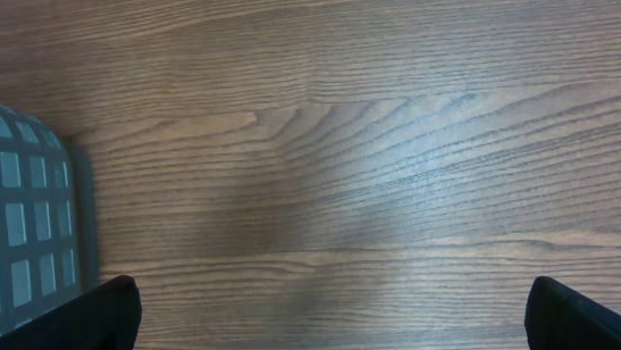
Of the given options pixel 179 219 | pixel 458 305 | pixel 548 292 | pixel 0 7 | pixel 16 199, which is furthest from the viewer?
pixel 0 7

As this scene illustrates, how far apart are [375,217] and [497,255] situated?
0.10 m

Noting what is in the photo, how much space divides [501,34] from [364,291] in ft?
0.81

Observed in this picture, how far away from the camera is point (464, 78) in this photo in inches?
11.98

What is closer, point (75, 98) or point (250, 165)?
point (250, 165)

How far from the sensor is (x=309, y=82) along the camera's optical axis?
319 millimetres

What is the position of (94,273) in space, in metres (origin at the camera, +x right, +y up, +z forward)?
(-0.187, -0.085, 0.328)

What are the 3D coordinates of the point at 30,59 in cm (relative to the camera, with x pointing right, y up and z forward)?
(-26.1, 10.8, 35.0)

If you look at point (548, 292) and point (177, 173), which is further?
point (177, 173)

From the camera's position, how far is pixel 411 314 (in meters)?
0.30

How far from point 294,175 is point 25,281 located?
19.5cm

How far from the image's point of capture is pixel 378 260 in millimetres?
307

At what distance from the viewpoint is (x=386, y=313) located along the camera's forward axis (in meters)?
0.30

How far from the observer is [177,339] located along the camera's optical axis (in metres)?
0.32

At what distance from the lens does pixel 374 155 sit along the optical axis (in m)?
0.31

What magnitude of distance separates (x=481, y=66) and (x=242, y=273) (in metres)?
0.27

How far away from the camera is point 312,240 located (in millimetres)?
313

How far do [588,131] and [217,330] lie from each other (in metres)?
0.35

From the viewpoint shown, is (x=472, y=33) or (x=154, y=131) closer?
(x=472, y=33)

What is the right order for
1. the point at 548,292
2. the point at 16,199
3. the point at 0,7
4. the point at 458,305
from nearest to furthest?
the point at 548,292 < the point at 16,199 < the point at 458,305 < the point at 0,7

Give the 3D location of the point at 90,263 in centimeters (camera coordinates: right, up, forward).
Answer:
(-18.8, -7.5, 32.2)

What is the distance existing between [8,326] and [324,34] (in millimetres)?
298

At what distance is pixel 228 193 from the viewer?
1.061 feet
